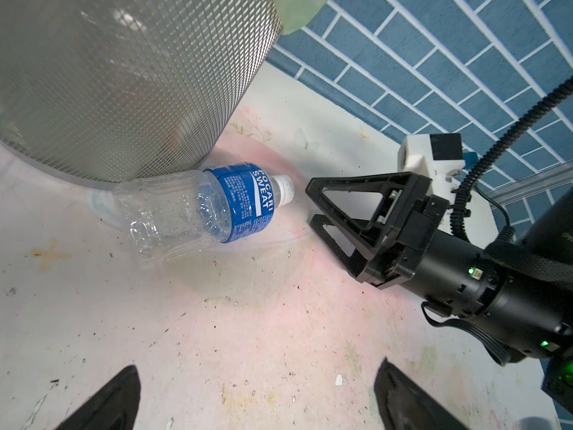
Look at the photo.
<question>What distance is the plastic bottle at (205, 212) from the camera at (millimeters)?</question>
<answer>Estimated at 178 mm.</answer>
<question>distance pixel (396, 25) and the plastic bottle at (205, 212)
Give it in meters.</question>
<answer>About 0.396 m, straight-line.</answer>
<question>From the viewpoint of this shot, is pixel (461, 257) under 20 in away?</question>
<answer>yes</answer>
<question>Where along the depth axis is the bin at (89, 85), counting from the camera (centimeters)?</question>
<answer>I'd estimate 11.2 cm.</answer>
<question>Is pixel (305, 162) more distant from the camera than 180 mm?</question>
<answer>yes</answer>
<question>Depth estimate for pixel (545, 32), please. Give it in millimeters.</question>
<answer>Depth: 411 mm.</answer>
